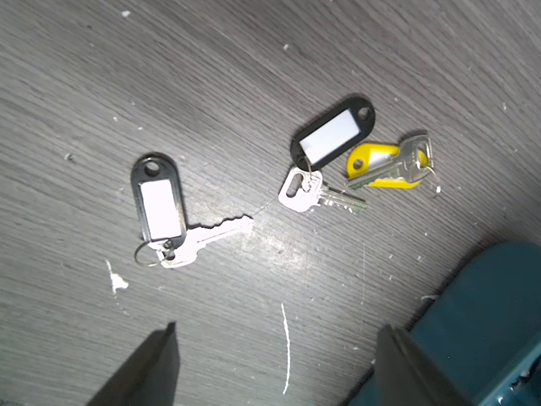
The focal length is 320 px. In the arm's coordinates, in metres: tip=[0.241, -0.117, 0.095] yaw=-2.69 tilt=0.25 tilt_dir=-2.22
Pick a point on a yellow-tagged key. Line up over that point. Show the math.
Yellow-tagged key: at (369, 155)
Spot straight below the gripper: (233, 212)
Offset right in the picture ≈ 0.075 m
Offset up in the picture ≈ 0.026 m
Picture right, in the arm's axes = (cos(yaw), sin(yaw)) = (cos(-2.69), sin(-2.69)) = (-0.900, -0.436)
Picture up, in the arm's axes = (-sin(yaw), cos(yaw)) = (0.436, -0.900)
Move = offset right · picture right + offset up · picture up = 0.075 · (-0.900, -0.436) + 0.026 · (0.436, -0.900) = (-0.056, -0.056) m
Goal = tip + move = (0.241, -0.117) + (-0.056, -0.056) = (0.185, -0.173) m
Length of the move = √((-0.056)² + (-0.056)²) = 0.079 m
Lined up to begin with (within 0.02 m)? 0.079 ≥ 0.02, so no
